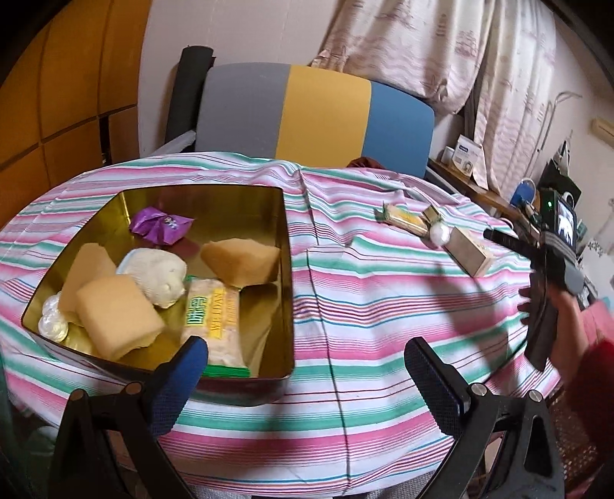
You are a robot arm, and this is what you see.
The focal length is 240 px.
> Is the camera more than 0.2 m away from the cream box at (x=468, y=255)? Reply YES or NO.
YES.
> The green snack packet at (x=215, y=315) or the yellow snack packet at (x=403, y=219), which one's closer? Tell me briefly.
Going with the green snack packet.
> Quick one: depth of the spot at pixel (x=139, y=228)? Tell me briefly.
Roughly 0.265 m from the viewpoint.
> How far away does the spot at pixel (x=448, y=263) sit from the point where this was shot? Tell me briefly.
Depth: 0.365 m.
